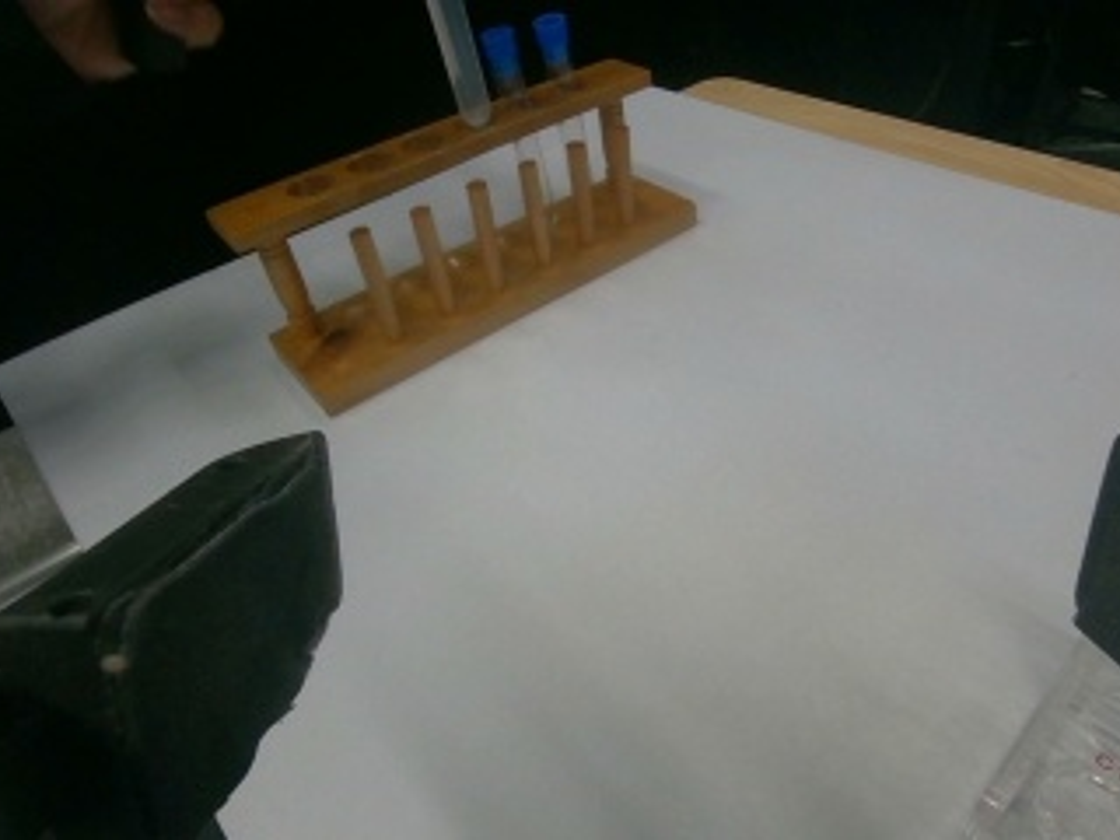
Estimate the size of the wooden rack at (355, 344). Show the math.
Physical size ≈ 20.8 cm
Edge pixels: (285, 306), (629, 134)
Apparent size = √((629 - 285)² + (306 - 134)²) = 385 px
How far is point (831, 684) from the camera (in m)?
0.24
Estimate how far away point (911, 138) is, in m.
0.56
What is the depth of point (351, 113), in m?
1.02
